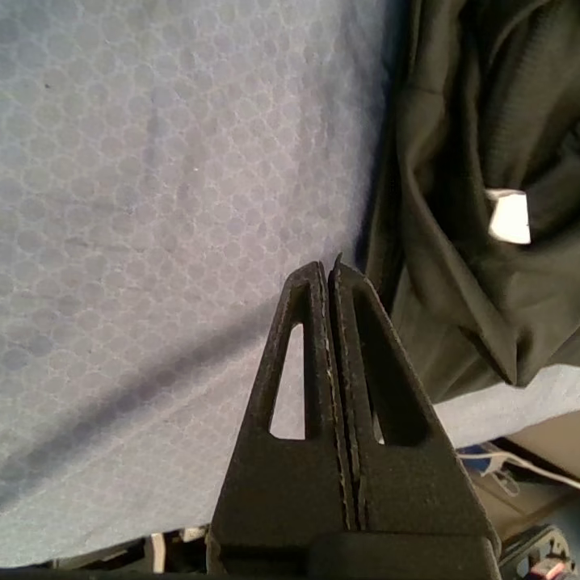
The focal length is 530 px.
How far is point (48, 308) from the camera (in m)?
0.165
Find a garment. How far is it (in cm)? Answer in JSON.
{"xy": [539, 110], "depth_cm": 22.2}
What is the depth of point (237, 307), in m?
0.205
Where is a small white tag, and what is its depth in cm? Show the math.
Pixel: (510, 219)
Edges: (506, 189), (510, 242)
Size in pixels = sqrt((510 - 506)**2 + (242 - 189)**2) = 53 px
Physical size ~ 2.4 cm
Depth = focal length * physical size / size in pixels = 530 * 2.4 / 53 = 24.0 cm
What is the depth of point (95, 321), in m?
0.176
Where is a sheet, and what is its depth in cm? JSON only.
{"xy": [61, 170], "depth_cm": 15.8}
